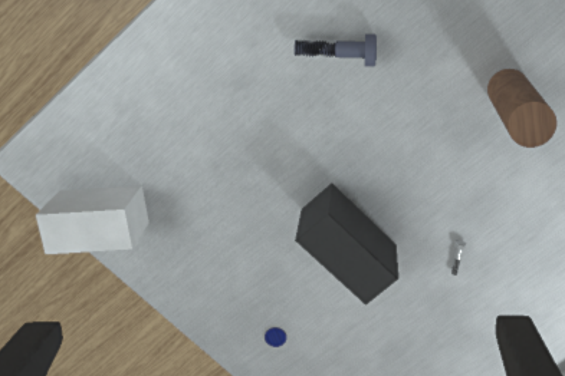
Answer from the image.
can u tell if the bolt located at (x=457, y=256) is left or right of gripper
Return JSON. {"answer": "right"}
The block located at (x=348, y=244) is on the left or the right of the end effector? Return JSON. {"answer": "right"}
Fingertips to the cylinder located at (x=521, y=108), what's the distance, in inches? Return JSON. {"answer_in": 12.8}
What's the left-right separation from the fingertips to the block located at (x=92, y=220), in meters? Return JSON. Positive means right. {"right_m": -0.167}
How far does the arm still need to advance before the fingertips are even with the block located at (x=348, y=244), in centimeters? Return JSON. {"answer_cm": 32.3}
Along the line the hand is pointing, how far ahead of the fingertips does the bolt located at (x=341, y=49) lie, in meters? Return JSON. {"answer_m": 0.357}
